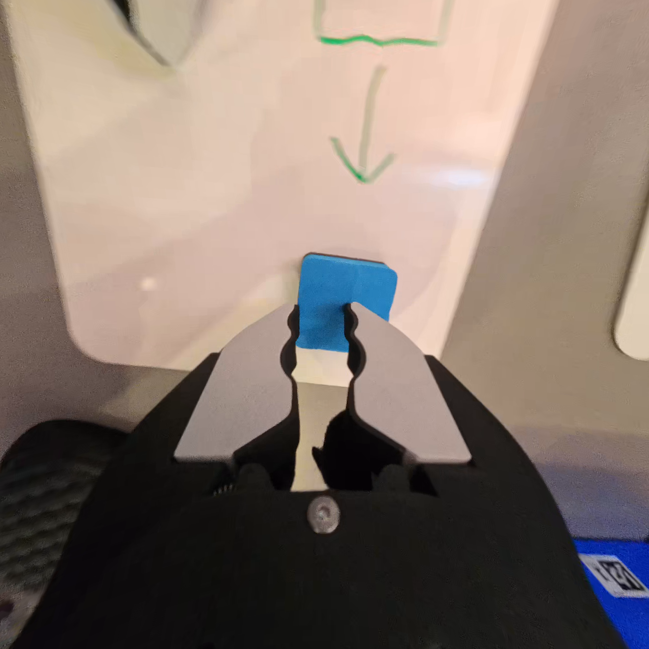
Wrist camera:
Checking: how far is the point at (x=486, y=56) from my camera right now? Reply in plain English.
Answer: About 128mm from the camera.
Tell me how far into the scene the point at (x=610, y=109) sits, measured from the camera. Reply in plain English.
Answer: About 139mm from the camera.
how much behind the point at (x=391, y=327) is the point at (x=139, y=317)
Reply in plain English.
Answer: Around 52mm, I think.
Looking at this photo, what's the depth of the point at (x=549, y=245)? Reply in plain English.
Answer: 162mm from the camera.
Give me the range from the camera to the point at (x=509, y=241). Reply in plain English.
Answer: Roughly 160mm from the viewpoint.
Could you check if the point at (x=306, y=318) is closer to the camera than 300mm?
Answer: Yep
